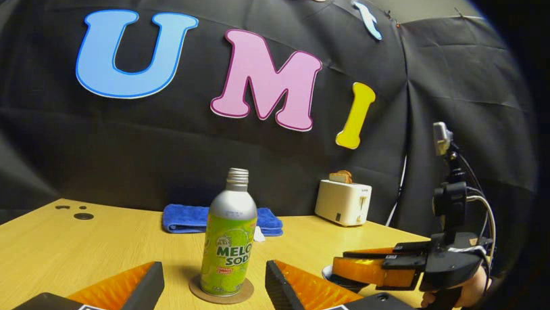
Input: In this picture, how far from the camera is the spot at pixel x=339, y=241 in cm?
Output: 54.0 centimetres.
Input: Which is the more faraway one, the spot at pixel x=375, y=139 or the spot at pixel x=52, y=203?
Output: The spot at pixel x=375, y=139.
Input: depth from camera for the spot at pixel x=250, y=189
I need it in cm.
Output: 67.2 centimetres.
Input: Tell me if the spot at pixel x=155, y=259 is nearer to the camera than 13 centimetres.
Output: No.
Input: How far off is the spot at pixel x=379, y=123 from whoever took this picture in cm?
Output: 84.2 centimetres.
